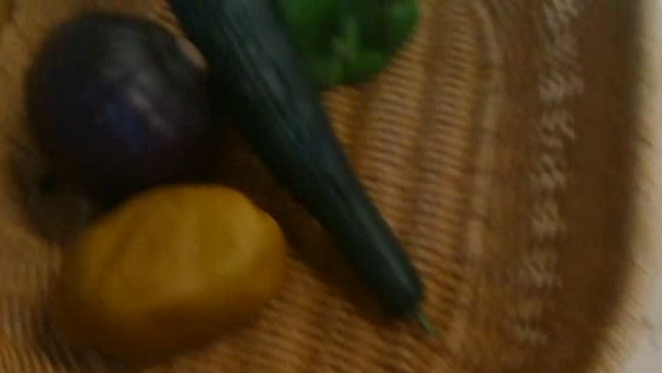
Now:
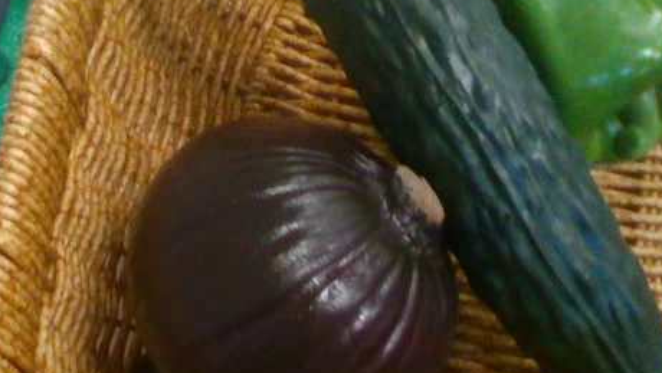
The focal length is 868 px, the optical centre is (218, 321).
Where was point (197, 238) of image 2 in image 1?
[57, 59]
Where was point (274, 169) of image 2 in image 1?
[105, 27]
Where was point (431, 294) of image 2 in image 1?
[191, 106]
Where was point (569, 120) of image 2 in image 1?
[289, 26]
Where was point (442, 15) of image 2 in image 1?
out of view
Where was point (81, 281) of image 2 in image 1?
[3, 112]
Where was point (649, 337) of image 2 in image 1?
[321, 145]
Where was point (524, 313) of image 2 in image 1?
[252, 129]
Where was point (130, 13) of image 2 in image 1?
out of view
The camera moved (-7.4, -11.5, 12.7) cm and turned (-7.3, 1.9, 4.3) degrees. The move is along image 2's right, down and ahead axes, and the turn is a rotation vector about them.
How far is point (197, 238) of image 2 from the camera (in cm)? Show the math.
In image 1: (57, 59)
Lens distortion: small
With the camera's turn undone = (57, 59) rotated by (7.3, -1.9, -4.3) degrees = (-6, -55)
Shift in y = -55 - 238 = -293 px
Pixels from centre = -55 - 321 = -376 px
Depth = (focal length · move down - pixels from centre · move ahead) / shift = (868 · (-11.5) - (-376) · 12.7) / (-293) = (-9982 - (-4775.2)) / (-293) = -5206.8 / (-293) = 17.8 cm
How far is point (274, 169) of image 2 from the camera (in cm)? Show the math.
In image 1: (105, 27)
Lens distortion: small
With the camera's turn undone = (105, 27) rotated by (7.3, -1.9, -4.3) degrees = (41, -93)
Shift in y = -93 - 169 = -262 px
Pixels from centre = -93 - 321 = -414 px
Depth = (focal length · move down - pixels from centre · move ahead) / shift = (868 · (-11.5) - (-414) · 12.7) / (-262) = (-9982 - (-5257.8)) / (-262) = -4724.2 / (-262) = 18.0 cm
